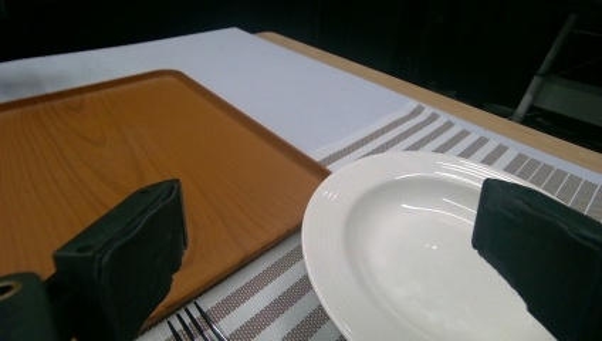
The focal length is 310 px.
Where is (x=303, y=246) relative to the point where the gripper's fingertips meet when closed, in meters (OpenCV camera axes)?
(-0.007, 0.042, 0.086)

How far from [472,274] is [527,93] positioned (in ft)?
5.093

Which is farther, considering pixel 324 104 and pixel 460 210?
pixel 324 104

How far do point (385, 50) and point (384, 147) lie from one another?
140.6cm

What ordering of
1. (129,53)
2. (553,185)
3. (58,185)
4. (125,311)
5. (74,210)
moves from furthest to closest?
(129,53)
(553,185)
(58,185)
(74,210)
(125,311)

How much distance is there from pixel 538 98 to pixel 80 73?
66.79 inches

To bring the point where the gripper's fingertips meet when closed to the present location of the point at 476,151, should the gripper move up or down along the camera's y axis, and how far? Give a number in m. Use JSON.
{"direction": "up", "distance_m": 0.029}

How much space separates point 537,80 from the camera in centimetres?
135.0

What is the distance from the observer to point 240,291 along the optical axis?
0.684 feet

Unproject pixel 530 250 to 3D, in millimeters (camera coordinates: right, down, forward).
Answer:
(55, 19, 73)

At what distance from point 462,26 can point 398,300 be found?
169.9cm

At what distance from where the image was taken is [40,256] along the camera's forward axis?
0.722ft

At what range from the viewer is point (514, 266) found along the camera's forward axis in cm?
7.8

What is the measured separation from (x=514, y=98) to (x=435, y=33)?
0.518 metres

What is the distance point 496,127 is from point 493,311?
305mm

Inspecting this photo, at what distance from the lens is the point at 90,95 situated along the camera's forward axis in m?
0.422

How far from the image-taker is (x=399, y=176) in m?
0.269

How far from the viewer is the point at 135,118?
38.1 cm

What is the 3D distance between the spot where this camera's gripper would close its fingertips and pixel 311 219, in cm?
10.9

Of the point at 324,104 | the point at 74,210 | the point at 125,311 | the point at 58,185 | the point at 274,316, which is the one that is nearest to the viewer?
the point at 125,311

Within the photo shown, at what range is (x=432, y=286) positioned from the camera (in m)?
0.210

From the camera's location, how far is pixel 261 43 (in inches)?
25.58

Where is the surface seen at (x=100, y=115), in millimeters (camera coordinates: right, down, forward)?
(-249, -68, 381)

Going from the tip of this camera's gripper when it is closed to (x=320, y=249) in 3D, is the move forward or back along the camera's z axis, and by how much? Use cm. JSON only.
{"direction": "forward", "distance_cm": 8.7}

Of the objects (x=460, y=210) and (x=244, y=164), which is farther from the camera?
(x=244, y=164)

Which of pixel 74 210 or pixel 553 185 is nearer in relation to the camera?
pixel 74 210

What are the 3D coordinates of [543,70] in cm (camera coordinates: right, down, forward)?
(105.4, -43.4, 133.0)
